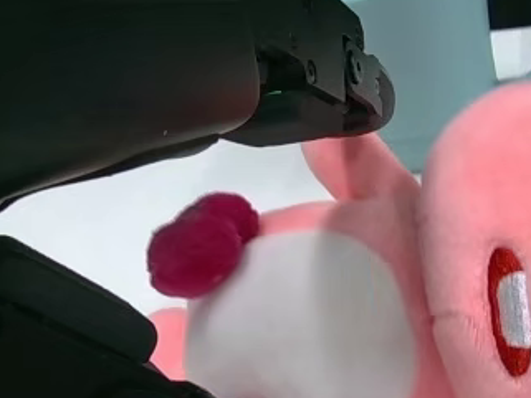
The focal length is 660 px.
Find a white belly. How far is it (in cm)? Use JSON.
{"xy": [303, 339], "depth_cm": 14.3}
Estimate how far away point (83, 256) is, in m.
0.379
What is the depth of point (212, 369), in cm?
14.8
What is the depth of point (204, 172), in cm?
41.0
